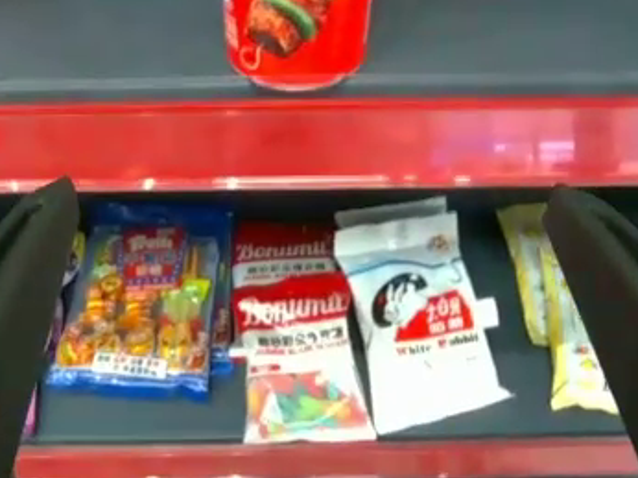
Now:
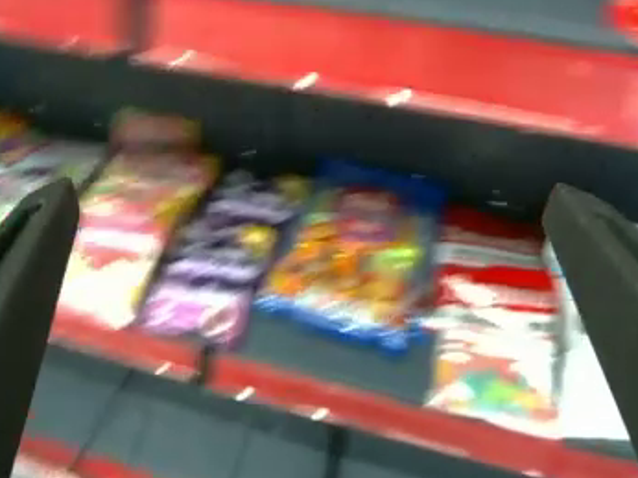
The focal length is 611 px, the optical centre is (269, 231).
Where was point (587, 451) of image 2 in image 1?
[404, 442]
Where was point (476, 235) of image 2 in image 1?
[268, 248]
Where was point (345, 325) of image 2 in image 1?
[146, 380]
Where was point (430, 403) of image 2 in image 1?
[249, 438]
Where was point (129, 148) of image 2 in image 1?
out of view
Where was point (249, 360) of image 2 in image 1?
[50, 445]
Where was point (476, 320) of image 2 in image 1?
[278, 340]
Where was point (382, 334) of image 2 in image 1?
[186, 380]
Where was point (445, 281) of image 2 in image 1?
[242, 306]
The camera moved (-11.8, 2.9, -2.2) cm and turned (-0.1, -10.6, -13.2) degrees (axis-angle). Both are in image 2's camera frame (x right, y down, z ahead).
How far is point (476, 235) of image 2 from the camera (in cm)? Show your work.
Match in image 1: (268, 248)
Lens distortion: small
With the camera's turn undone = (268, 248) rotated by (0.1, 10.6, 13.2) degrees = (377, 260)
Disparity in x = 377 - 476 = -99 px
Pixels from centre = 377 - 269 = 108 px
Depth = (focal length * move right - pixels from centre * move ahead) / disparity = (611 * (-11.8) - 108 * (-2.2)) / (-99) = (-7209.8 - (-237.6)) / (-99) = -6972.2 / (-99) = 70.4 cm
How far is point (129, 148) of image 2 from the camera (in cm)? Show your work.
Match in image 1: out of view, so can't triangulate
Depth ≈ 81.4 cm
